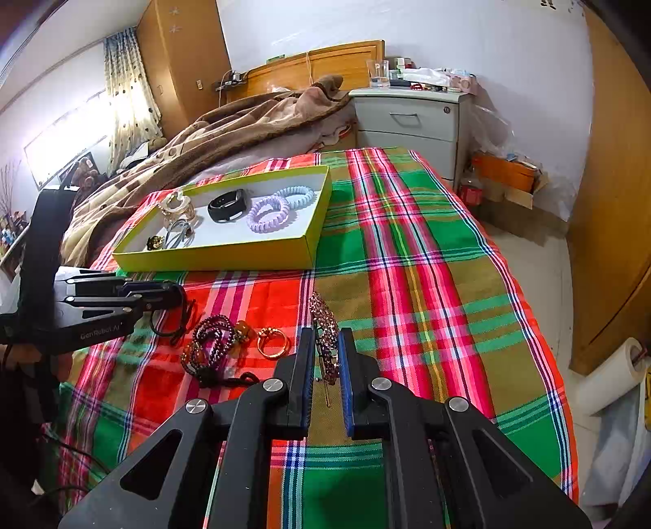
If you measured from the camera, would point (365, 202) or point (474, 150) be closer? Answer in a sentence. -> Point (365, 202) is in front.
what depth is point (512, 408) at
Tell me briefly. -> 0.101 m from the camera.
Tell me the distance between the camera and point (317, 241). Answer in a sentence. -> Its depth is about 0.225 m.
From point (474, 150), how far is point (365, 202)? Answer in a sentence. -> It's about 0.919 m.
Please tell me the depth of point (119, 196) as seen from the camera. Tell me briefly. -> Estimated at 0.715 m.
